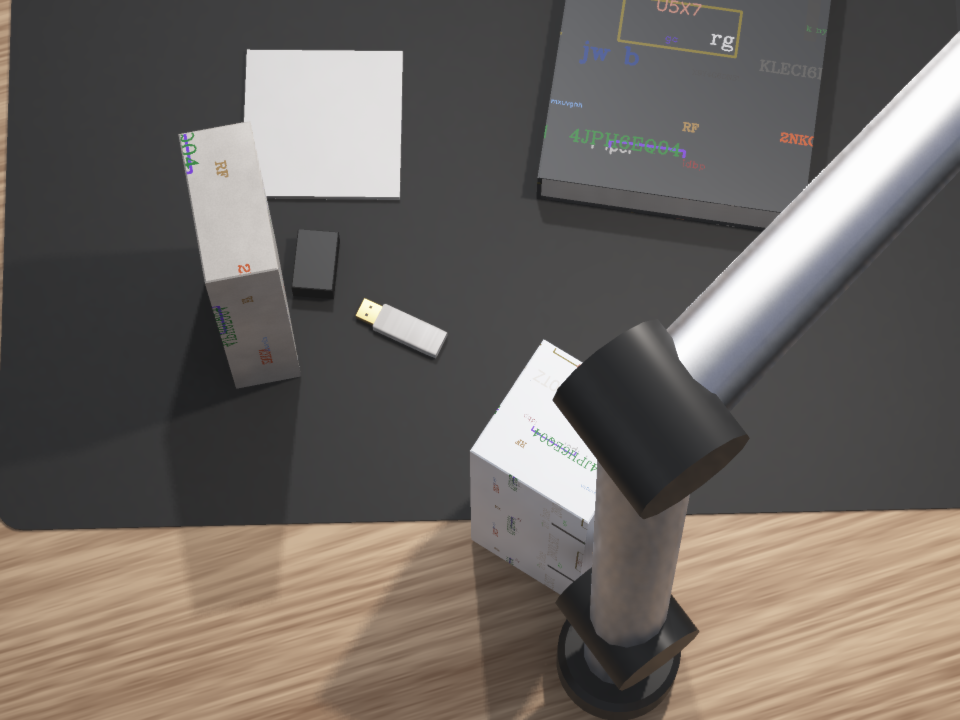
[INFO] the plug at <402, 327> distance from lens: 1.59 m.
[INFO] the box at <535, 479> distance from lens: 1.38 m.
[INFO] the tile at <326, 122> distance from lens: 1.63 m.
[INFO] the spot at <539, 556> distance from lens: 1.50 m.
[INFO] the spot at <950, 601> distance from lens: 1.55 m.
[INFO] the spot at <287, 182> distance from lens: 1.62 m.
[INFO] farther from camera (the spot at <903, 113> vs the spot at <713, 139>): The spot at <713, 139>.
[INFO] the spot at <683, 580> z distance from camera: 1.56 m.
